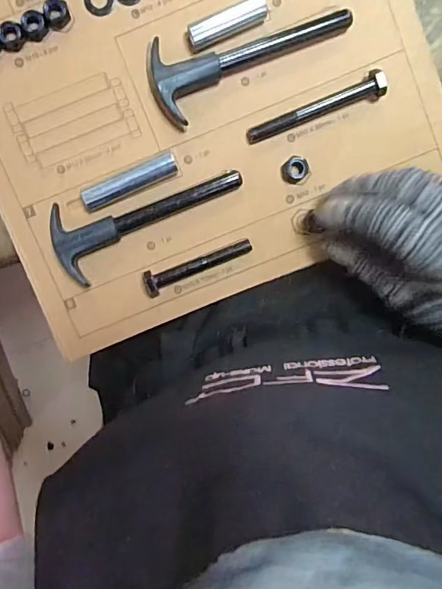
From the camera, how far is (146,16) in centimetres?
30.2

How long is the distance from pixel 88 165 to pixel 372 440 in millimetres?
236

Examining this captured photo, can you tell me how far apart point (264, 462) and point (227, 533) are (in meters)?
0.033

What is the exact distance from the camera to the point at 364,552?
19.1cm

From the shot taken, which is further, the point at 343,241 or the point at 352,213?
the point at 343,241

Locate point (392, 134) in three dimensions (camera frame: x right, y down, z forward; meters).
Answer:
(0.114, -0.107, 0.325)

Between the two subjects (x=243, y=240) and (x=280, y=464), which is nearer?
(x=280, y=464)

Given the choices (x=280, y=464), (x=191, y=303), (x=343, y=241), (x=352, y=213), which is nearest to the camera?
(x=280, y=464)

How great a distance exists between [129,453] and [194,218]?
16.2 cm

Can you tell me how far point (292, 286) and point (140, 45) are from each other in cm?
19.2

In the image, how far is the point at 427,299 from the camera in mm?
283

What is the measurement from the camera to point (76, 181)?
0.316 metres

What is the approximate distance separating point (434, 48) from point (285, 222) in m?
0.154

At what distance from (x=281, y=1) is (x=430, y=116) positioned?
123 mm

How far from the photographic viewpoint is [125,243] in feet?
1.079

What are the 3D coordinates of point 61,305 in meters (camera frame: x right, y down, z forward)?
(-0.110, 0.007, 0.328)

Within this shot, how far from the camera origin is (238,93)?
31.4cm

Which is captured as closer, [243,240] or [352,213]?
[352,213]

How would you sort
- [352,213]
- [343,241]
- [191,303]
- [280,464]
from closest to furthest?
[280,464]
[352,213]
[343,241]
[191,303]

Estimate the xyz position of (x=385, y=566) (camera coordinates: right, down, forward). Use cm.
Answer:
(5.9, 9.8, 18.5)

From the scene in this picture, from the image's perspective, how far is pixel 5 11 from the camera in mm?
296

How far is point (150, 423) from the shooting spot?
248 mm

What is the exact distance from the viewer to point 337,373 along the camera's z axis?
0.818 feet
